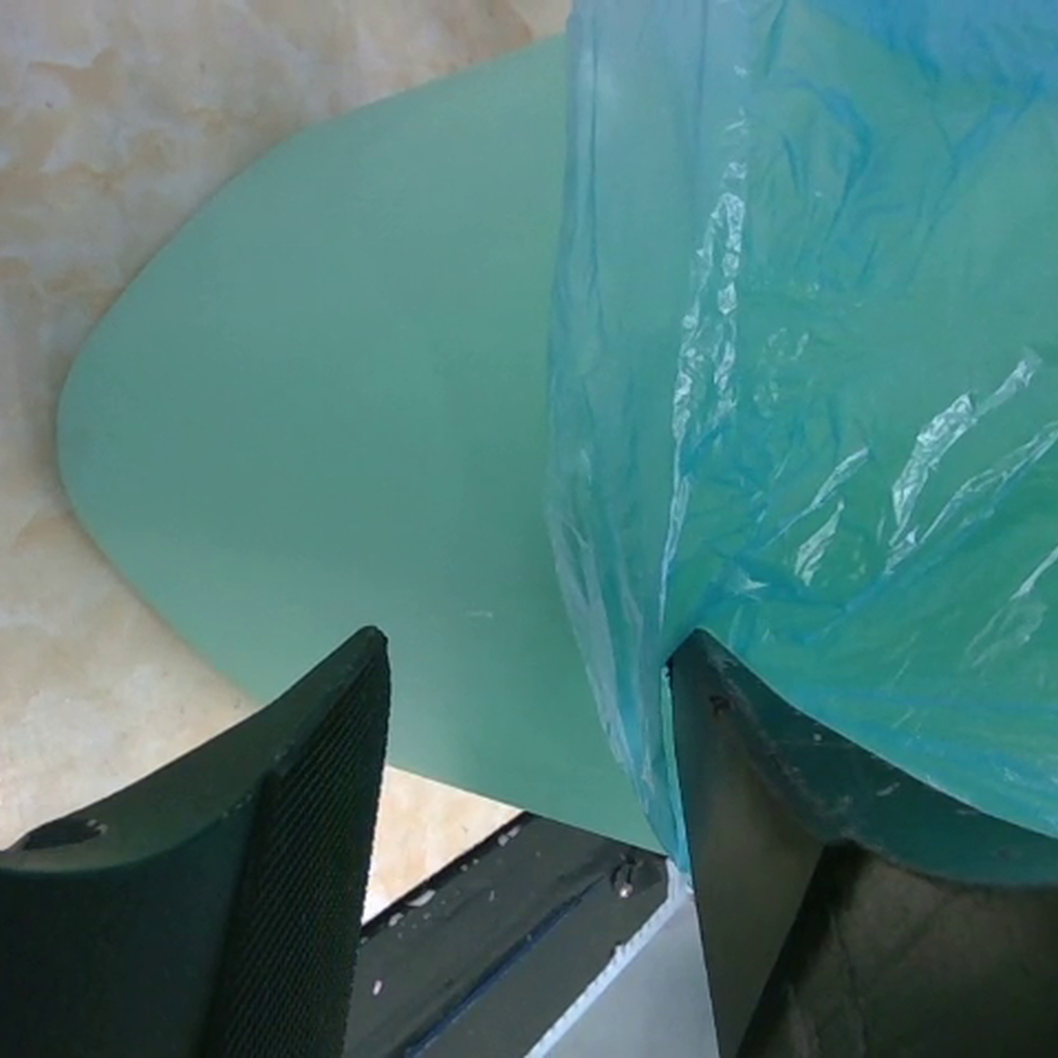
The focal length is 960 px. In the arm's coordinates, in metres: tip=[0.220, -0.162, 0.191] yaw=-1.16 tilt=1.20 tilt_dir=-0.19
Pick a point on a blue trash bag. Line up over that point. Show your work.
Blue trash bag: at (902, 347)
Where the gripper would land: (531, 652)
Gap right in the picture ~ 0.009 m
Gap up in the picture ~ 0.043 m
Picture right, in the arm's axes = (cos(yaw), sin(yaw)) = (cos(-1.16), sin(-1.16)) = (0.399, -0.917)
Picture up, in the arm's axes = (-sin(yaw), cos(yaw)) = (0.917, 0.399)
Move = gap right * picture right + gap up * picture up = 0.009 * (0.399, -0.917) + 0.043 * (0.917, 0.399) = (0.043, 0.009) m
Goal = tip + move = (0.220, -0.162) + (0.043, 0.009) = (0.263, -0.153) m
Distance to move = sqrt(0.043**2 + 0.009**2) = 0.044 m
Lined up already (within 0.02 m)? 0.044 >= 0.02, so no
